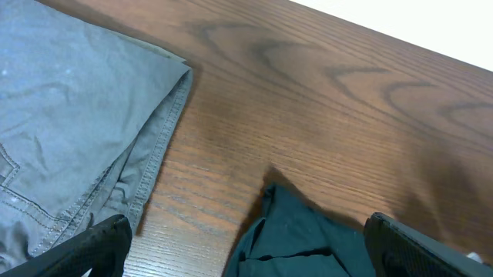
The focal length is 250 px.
You point straight at the black fabric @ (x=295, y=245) after moving 0.057 meters to the right and 0.174 meters down.
Looking down the gripper's axis, the fingertips are behind the black fabric by 0.142 meters.
